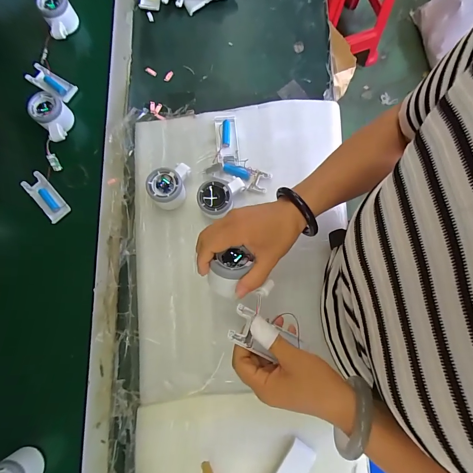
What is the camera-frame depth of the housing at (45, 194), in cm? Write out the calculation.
Edge pixels: (33, 172), (67, 214)
Real span across the view ≈ 10.1 cm
Span in the image = sqrt((67 - 33)^2 + (214 - 172)^2) = 54 px
Focal length ≈ 290 px
Depth = focal length * real span / span in the image = 290 * 10.1 / 54 = 54.2 cm
